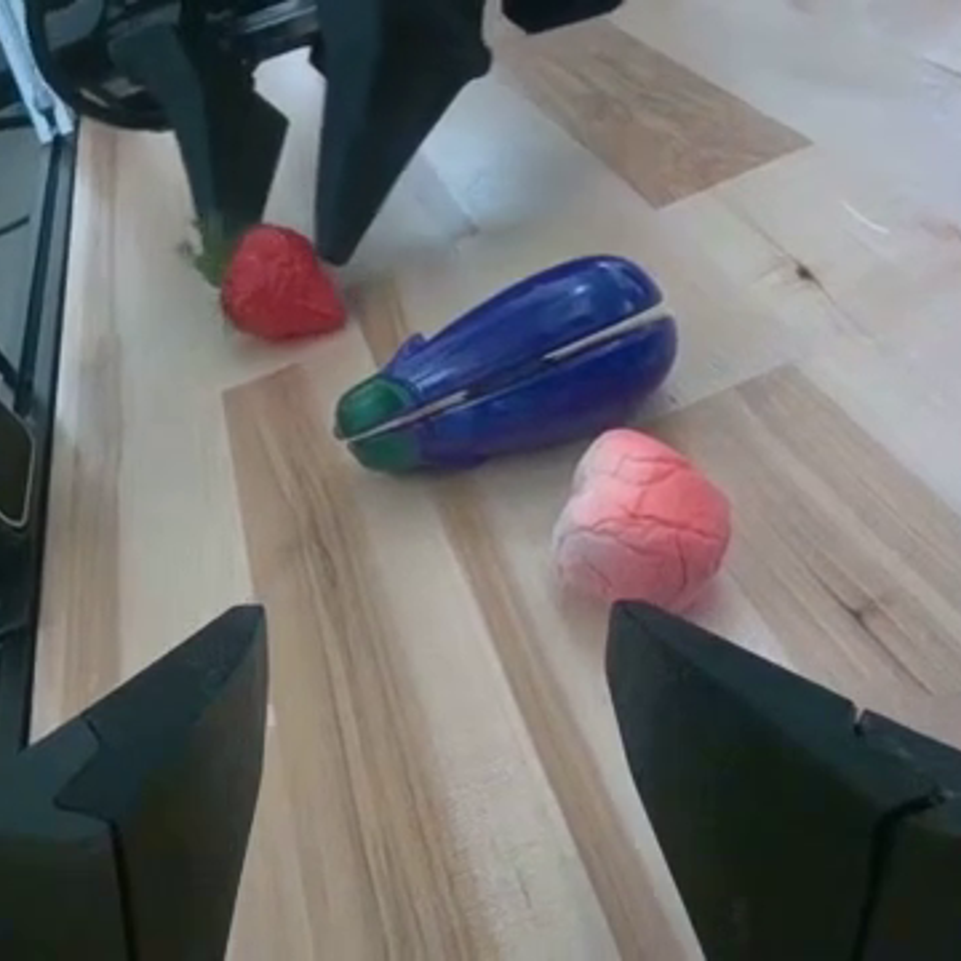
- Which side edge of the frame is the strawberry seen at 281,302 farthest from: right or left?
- right
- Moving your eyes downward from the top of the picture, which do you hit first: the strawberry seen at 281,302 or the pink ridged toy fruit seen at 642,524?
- the strawberry
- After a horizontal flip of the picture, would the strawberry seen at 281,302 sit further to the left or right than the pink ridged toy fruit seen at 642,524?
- right
